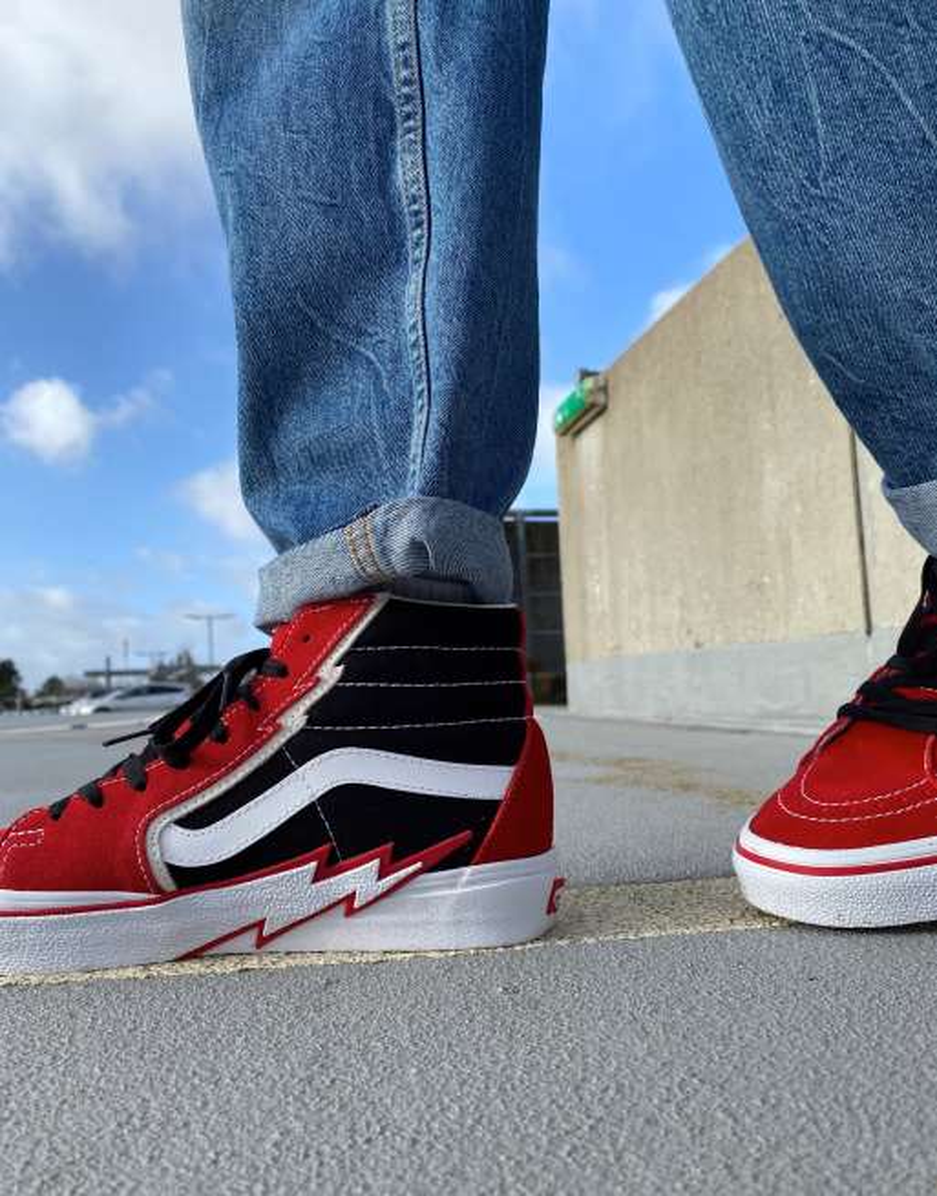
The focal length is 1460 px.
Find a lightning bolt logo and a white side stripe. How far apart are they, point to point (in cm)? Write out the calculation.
Lightning bolt logo: at (333, 890), depth ≈ 63.3 cm
White side stripe: at (316, 787), depth ≈ 64.5 cm
Gap across the image ≈ 4.4 cm
Depth gap = 64.5 - 63.3 = 1.2 cm
Total distance = sqrt(gap across the image^2 + depth gap^2) = sqrt(4.4^2 + 1.2^2) = 4.6 cm
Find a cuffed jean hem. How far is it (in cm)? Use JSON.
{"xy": [393, 559], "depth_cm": 63.3}
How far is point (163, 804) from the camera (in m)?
0.641
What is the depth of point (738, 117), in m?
0.627
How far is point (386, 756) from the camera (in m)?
0.648
